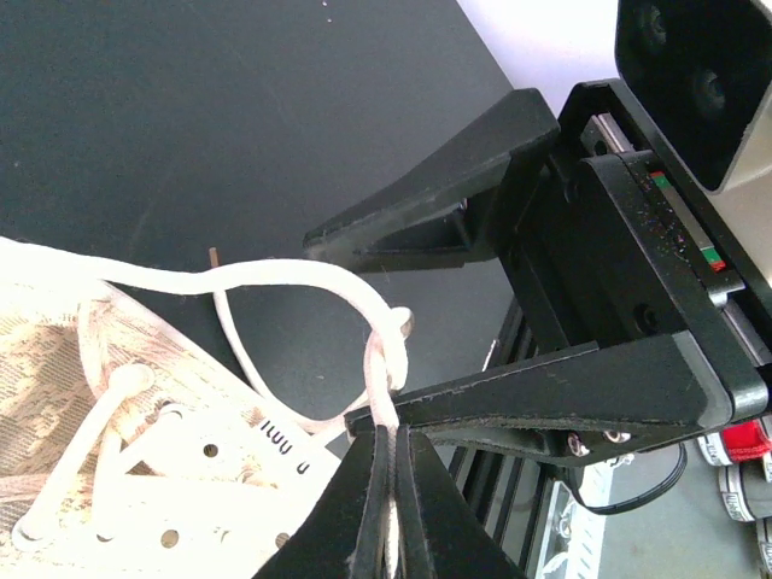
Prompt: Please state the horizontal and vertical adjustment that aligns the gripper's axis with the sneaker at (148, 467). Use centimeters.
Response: Left by 7.0 cm / down by 3.3 cm.

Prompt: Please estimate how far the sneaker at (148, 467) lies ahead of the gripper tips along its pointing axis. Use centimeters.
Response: 2.8 cm.

